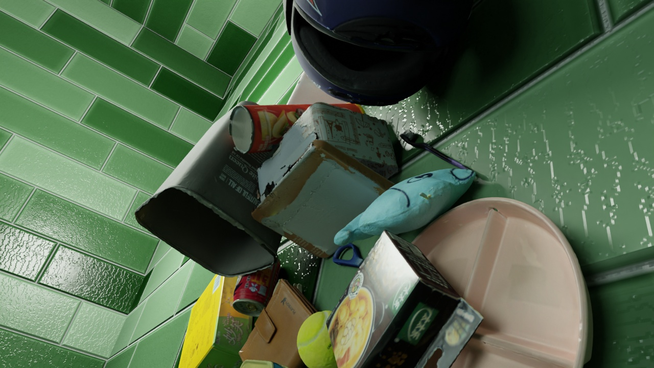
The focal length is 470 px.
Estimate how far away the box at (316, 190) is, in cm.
63.0
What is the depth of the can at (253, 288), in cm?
79.5
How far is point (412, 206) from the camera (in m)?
0.469
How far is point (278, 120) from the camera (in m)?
0.678
